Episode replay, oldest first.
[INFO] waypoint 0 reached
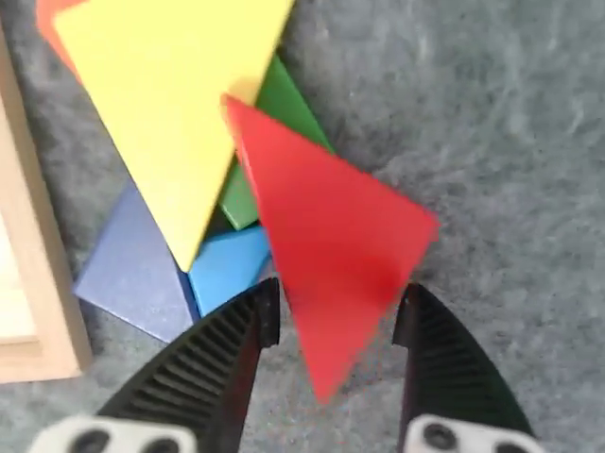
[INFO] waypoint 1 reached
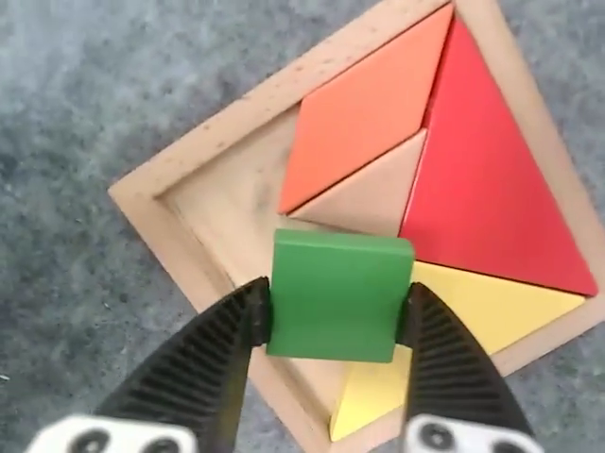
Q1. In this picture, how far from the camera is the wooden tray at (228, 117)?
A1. Roughly 12.4 cm from the viewpoint.

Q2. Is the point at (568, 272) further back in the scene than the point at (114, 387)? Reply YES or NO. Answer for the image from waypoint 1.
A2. NO

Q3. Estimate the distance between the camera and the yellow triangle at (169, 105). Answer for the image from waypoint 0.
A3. Somewhere near 11.2 cm.

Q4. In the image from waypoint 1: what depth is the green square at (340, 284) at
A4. The green square at (340, 284) sits about 11.7 cm away.

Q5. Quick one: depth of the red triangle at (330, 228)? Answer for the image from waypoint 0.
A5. 11.2 cm or so.

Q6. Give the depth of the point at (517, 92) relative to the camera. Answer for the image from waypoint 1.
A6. 12.4 cm or so.

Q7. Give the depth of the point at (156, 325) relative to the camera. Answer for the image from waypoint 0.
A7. 13.3 cm.

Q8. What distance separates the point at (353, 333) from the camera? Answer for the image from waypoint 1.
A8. Roughly 12.1 cm.

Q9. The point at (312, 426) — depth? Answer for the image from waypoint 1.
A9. Somewhere near 15.3 cm.

